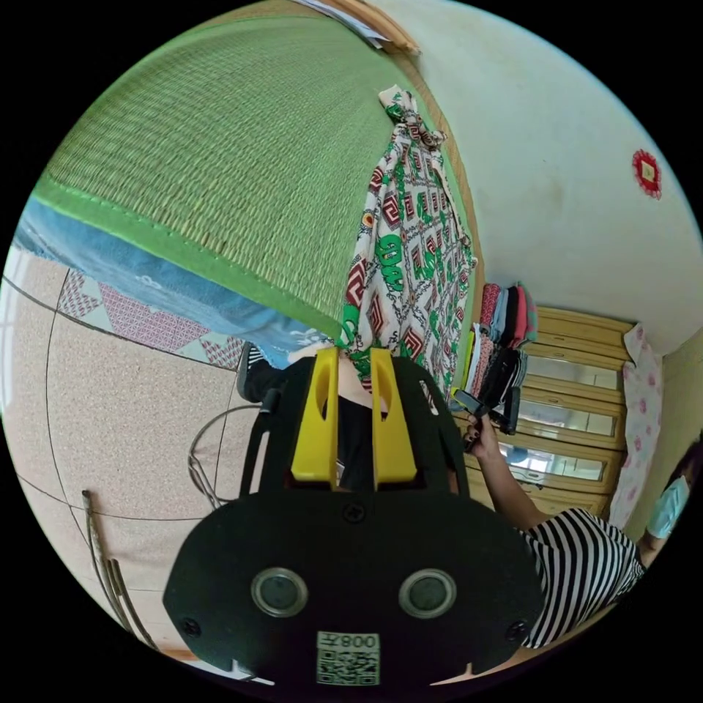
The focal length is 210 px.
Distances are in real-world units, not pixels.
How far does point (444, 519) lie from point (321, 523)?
34 millimetres

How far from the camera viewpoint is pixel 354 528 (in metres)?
0.043

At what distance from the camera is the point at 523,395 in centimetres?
127.2

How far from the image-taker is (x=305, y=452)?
6.8cm

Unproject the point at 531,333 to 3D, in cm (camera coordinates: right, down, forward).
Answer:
(120.4, -17.4, 108.9)

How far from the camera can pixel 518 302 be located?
1086mm

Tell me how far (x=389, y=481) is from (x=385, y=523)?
0.018 metres

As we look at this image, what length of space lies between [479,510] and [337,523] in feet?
0.136

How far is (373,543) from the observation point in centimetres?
4.0

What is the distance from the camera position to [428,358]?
34.8cm

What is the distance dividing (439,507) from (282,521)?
0.145 ft

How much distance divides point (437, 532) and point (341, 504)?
0.028m

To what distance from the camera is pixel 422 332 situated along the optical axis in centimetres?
32.4

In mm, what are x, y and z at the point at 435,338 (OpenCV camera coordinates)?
(158, -40, 385)

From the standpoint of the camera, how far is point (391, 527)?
43mm

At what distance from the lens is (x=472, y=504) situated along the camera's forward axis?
0.046 m

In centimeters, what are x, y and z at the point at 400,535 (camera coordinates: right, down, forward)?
(1.2, 4.6, 4.1)

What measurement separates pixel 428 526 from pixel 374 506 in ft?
0.054
